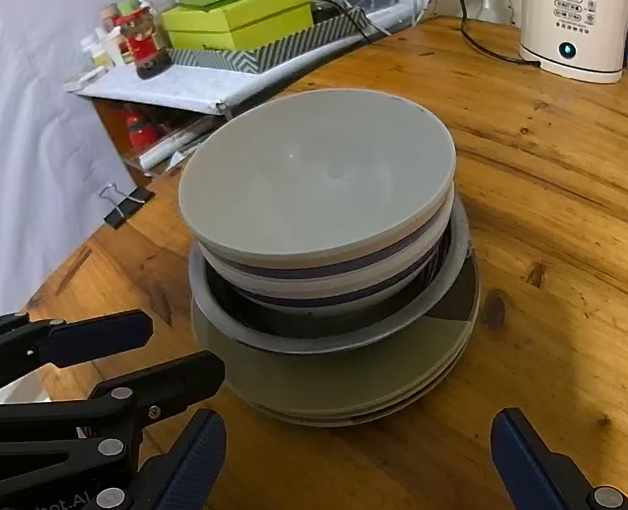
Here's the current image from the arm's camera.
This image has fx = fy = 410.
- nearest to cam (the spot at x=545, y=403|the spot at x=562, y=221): spot at x=545, y=403
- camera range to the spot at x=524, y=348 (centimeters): 18.6
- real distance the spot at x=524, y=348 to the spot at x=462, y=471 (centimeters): 7.3
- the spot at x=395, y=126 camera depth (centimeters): 17.5
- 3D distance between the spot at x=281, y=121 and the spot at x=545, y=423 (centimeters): 19.3
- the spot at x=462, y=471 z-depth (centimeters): 15.3
